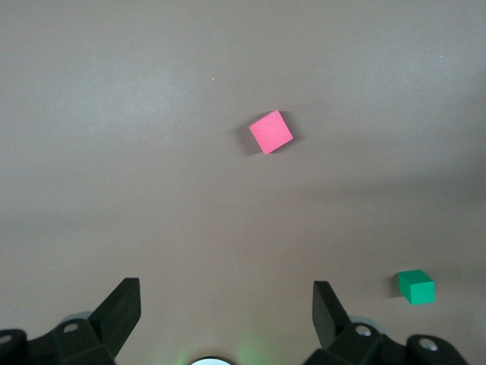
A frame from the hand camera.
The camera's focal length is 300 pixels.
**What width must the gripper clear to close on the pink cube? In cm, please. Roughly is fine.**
6

